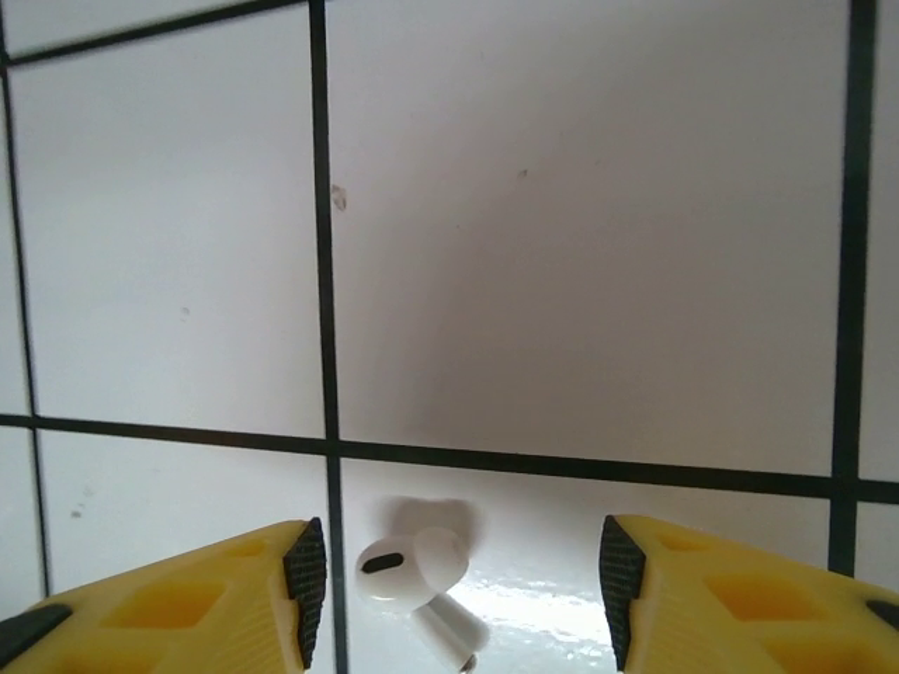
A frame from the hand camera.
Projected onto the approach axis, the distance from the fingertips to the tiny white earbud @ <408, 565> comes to 15 millimeters.
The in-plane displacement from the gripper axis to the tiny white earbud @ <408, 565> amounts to 11 millimeters left and 21 millimeters down.
